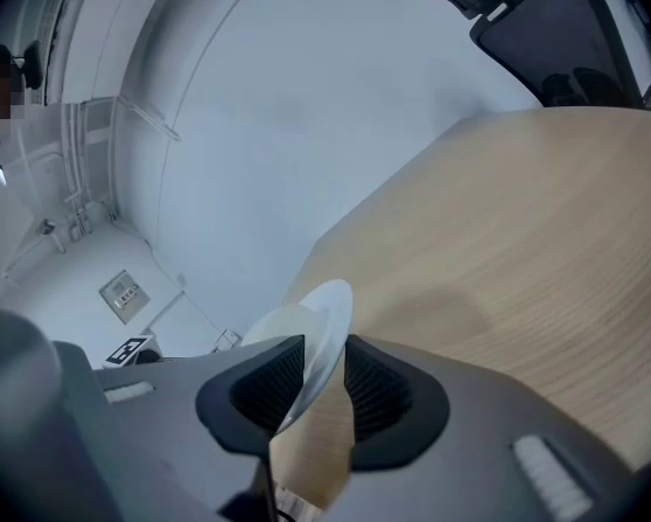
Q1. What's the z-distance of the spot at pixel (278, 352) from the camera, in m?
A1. Around 0.09 metres

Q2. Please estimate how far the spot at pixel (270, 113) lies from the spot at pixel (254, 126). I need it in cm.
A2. Around 11 centimetres

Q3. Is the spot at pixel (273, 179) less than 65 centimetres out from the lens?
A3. Nope

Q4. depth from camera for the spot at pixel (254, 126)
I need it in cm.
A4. Around 73 centimetres

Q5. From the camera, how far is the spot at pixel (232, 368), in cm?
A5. Around 6 centimetres

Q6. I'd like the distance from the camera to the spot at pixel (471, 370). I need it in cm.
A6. Around 6 centimetres

